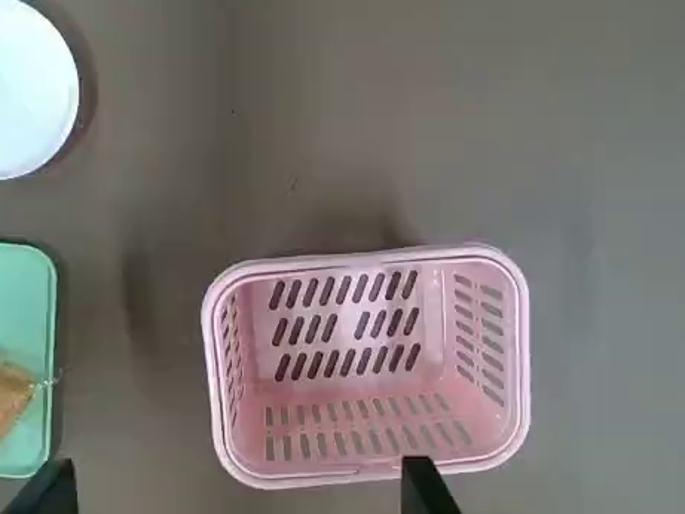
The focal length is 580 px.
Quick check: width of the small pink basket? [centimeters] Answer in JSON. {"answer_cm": 27.7}
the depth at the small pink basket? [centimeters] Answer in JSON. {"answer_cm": 64.4}
